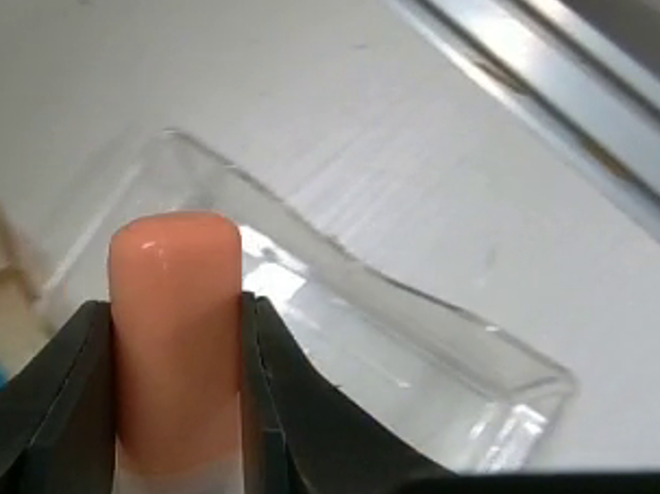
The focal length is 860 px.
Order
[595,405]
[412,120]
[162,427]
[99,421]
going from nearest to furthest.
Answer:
[99,421]
[162,427]
[595,405]
[412,120]

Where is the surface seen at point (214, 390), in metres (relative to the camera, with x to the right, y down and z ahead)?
(-0.019, 0.023, 0.137)

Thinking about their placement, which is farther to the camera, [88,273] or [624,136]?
[624,136]

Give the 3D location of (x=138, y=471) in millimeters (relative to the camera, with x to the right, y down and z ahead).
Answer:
(-31, 36, 139)

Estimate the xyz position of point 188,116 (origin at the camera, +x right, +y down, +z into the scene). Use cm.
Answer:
(-6.1, -5.6, 36.4)

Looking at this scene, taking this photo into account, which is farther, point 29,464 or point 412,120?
point 412,120

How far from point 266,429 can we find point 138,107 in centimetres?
29.5

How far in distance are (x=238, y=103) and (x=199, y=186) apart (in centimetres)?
4.1

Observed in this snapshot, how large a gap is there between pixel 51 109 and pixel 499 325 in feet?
0.680

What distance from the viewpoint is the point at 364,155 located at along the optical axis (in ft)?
1.191

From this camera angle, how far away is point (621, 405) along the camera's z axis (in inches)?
13.46

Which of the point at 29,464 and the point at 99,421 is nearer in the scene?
the point at 29,464

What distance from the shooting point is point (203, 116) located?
14.35 inches

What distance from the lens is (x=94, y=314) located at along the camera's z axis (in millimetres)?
133

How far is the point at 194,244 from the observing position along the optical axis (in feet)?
0.427

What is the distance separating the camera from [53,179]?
35.5 centimetres

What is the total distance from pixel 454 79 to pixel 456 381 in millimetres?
127

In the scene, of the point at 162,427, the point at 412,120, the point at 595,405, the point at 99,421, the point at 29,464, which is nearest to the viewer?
the point at 29,464

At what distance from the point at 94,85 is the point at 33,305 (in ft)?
0.405

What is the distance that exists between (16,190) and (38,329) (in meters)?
0.092

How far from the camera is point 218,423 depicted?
0.459 feet

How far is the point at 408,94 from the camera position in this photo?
371mm

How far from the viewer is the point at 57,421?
9.1 centimetres
